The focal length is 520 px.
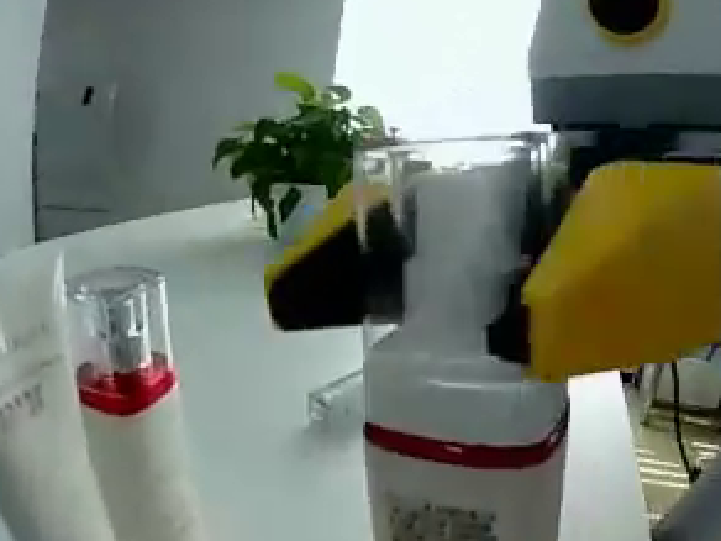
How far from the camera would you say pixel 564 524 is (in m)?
0.284

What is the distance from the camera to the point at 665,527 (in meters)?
0.267

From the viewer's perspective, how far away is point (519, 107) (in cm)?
230.7

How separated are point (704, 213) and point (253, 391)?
17.13 inches

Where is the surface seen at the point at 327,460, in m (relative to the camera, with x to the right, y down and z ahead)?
(-0.026, 0.133, 0.354)

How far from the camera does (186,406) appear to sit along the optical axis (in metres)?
0.418

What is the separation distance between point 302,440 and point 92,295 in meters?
0.236

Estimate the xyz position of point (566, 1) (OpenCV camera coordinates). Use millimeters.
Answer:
(62, -90, 144)

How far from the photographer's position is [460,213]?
2.41 inches

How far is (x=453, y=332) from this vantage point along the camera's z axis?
2.65 inches

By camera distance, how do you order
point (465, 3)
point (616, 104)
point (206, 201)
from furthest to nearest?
point (206, 201), point (465, 3), point (616, 104)

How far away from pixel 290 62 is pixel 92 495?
2.695 metres

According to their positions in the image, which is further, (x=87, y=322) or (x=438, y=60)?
(x=438, y=60)

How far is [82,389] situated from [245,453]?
19.7 centimetres

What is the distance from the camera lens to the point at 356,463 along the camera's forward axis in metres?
0.352

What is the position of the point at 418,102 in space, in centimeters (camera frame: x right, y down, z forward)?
(26.1, -83.1, 247.4)

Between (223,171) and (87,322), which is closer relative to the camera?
(87,322)

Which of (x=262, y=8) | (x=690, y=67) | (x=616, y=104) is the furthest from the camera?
(x=262, y=8)

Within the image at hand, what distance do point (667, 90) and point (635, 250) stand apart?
0.364 feet

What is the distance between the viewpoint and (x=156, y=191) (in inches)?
115.14

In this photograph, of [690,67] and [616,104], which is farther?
[616,104]

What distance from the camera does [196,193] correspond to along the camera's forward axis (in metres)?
2.850
